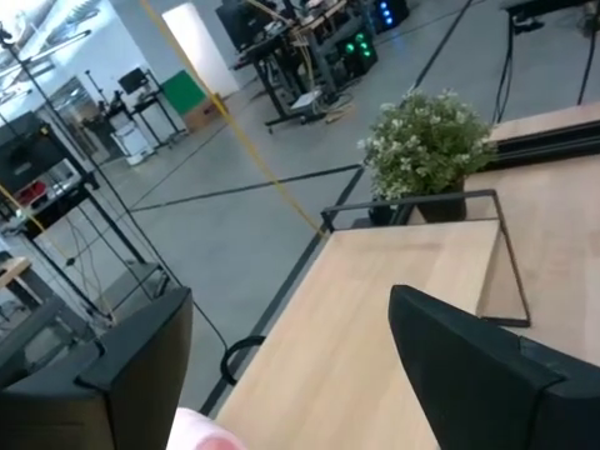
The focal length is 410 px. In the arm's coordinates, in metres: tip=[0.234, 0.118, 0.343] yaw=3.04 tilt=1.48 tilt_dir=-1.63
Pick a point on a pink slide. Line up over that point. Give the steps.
Pink slide: pixel (199, 426)
Where the gripper would land: below the picture
Error right in the picture ≈ -0.135 m
Error up in the picture ≈ 0.117 m
Picture right, in the arm's axes = (cos(yaw), sin(yaw)) = (cos(3.04), sin(3.04)) = (-0.995, 0.101)
Picture up, in the arm's axes = (-sin(yaw), cos(yaw)) = (-0.101, -0.995)
Move = error right × picture right + error up × picture up = -0.135 × (-0.995, 0.101) + 0.117 × (-0.101, -0.995) = (0.123, -0.130) m
Target = tip + move = (0.234, 0.118) + (0.123, -0.130) = (0.357, -0.012) m
Length of the move = √(0.123² + (-0.130)²) = 0.179 m
Already lined up (within 0.02 m)? 0.179 ≥ 0.02, so no
